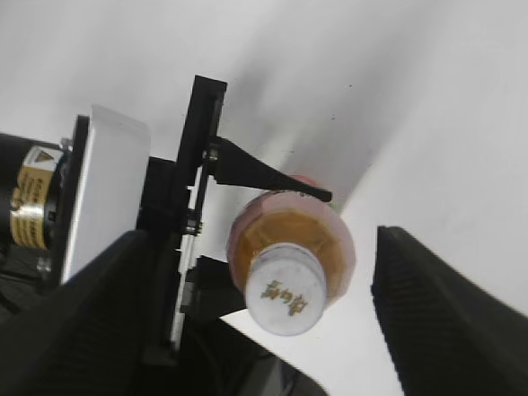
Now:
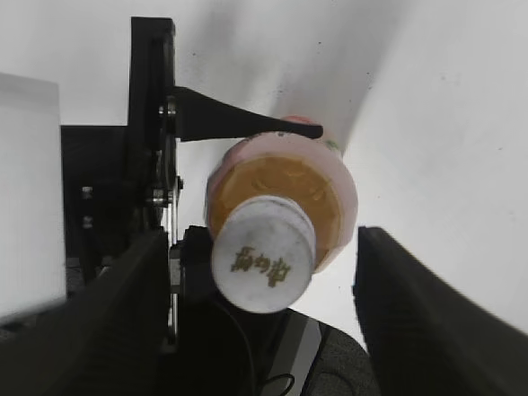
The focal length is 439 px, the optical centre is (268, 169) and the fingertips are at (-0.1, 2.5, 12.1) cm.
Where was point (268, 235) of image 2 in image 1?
[294, 274]
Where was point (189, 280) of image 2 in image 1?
[201, 303]
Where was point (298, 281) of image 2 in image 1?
[312, 315]
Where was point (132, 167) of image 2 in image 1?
[174, 197]
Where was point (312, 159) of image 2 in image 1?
[326, 219]
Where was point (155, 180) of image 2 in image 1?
[189, 211]
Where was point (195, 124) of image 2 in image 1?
[230, 171]
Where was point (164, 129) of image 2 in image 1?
[205, 171]
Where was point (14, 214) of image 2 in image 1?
[103, 216]
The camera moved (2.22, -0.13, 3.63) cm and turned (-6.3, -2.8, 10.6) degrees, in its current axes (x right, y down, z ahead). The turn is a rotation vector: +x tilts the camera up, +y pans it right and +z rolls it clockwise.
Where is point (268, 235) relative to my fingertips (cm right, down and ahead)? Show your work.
Same point in image 1: (294, 274)
Lens distortion: small
Without the rotation = (294, 274) rotated by (6.3, 2.8, -10.6) degrees = (329, 216)
Shift in x = 329 - 268 = 61 px
Pixels from centre = 329 - 268 = 61 px
Depth = (focal length * move right - pixels from centre * move ahead) / shift = (439 * 2.22 - 61 * 3.63) / 61 = (974.58 - 221.43) / 61 = 753.15 / 61 = 12.3 cm
Right of the camera = (x - centre x) * depth / focal length = (268 - 268) * 12.3 / 439 = 0.0 cm
Down from the camera = (y - centre y) * depth / focal length = (235 - 169) * 12.3 / 439 = 1.8 cm
Offset = (right, down, depth) - fingertips = (0.0, 1.8, 12.3) - (-0.1, 2.5, 12.1) = (0.1, -0.7, 0.2) cm
Between the fingers? maybe
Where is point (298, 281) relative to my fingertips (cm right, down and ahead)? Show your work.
Same point in image 1: (312, 315)
Lens distortion: small
Without the rotation = (312, 315) rotated by (6.3, 2.8, -10.6) degrees = (353, 252)
Shift in x = 353 - 298 = 55 px
Pixels from centre = 353 - 268 = 85 px
Depth = (focal length * move right - pixels from centre * move ahead) / shift = (439 * 2.22 - 85 * 3.63) / 55 = (974.58 - 308.55) / 55 = 666.03 / 55 = 12.1 cm
Right of the camera = (x - centre x) * depth / focal length = (298 - 268) * 12.1 / 439 = 0.8 cm
Down from the camera = (y - centre y) * depth / focal length = (281 - 169) * 12.1 / 439 = 3.1 cm
Offset = (right, down, depth) - fingertips = (0.8, 3.1, 12.1) - (-0.1, 2.5, 12.1) = (0.9, 0.6, 0.0) cm
Between the fingers? yes
